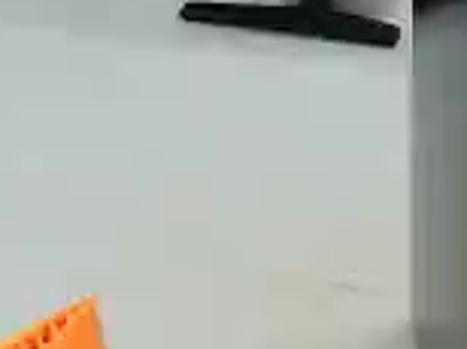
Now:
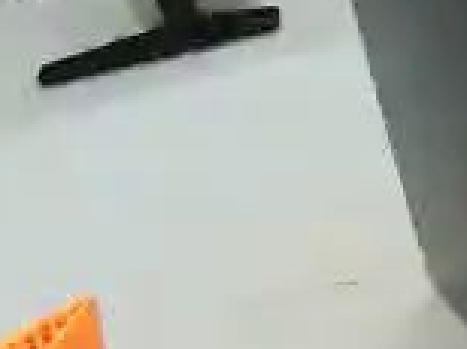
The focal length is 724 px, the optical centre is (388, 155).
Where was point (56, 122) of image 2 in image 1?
[181, 57]
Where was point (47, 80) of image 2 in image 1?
[188, 16]
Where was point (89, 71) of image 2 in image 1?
[225, 21]
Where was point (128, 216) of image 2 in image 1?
[196, 154]
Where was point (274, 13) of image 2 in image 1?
[394, 31]
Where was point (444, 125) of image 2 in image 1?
[436, 180]
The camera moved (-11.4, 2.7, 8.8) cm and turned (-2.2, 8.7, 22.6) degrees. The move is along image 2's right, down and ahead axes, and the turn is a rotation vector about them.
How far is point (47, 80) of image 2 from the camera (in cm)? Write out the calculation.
In image 1: (188, 16)
Lens distortion: small
Without the rotation = (188, 16) rotated by (2.2, -8.7, -22.6) degrees = (17, 94)
Parallax in x = 17 - 47 = -30 px
Pixels from centre = 17 - 388 = -371 px
Depth = (focal length · move right - pixels from centre · move ahead) / parallax = (724 · (-11.4) - (-371) · 8.8) / (-30) = (-8253.6 - (-3264.8)) / (-30) = -4988.8 / (-30) = 166.3 cm
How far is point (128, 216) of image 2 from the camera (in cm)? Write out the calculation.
In image 1: (196, 154)
Lens distortion: small
Without the rotation = (196, 154) rotated by (2.2, -8.7, -22.6) degrees = (86, 226)
Parallax in x = 86 - 128 = -42 px
Pixels from centre = 86 - 388 = -302 px
Depth = (focal length · move right - pixels from centre · move ahead) / parallax = (724 · (-11.4) - (-302) · 8.8) / (-42) = (-8253.6 - (-2657.6)) / (-42) = -5596 / (-42) = 133.2 cm
